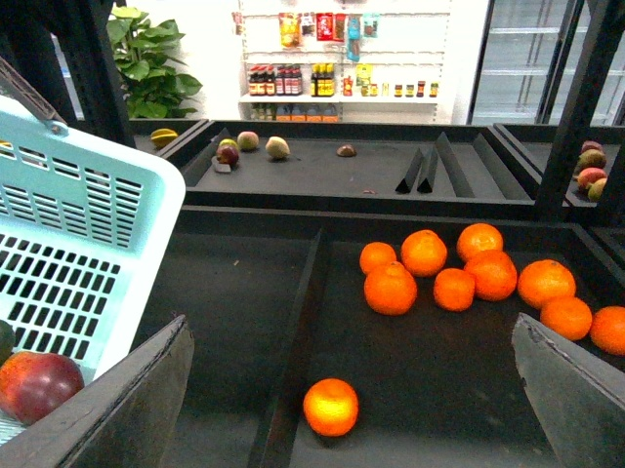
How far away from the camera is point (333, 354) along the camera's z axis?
65.6cm

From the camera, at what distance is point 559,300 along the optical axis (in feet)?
2.160

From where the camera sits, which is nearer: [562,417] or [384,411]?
[562,417]

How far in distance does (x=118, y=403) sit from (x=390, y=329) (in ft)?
2.188

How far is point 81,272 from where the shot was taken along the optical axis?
1.548ft

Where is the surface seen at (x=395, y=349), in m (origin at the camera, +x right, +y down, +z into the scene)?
(0.140, 0.189, 0.661)

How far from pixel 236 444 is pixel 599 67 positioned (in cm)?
88.8

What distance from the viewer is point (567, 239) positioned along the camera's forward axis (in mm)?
843

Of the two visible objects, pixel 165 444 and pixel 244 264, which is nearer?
pixel 165 444

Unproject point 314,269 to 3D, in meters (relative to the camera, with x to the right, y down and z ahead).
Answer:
(0.004, 0.060, 0.750)

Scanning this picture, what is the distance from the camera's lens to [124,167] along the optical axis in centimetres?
37.4

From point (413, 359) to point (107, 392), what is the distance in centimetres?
62.9

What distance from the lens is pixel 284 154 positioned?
1.322 m

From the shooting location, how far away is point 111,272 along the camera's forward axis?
0.487 metres

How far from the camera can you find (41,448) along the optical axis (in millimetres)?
60

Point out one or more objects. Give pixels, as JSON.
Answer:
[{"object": "dark tray", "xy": [322, 284]}]

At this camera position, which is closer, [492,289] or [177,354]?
[177,354]

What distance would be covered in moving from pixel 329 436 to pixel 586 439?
1.674 feet
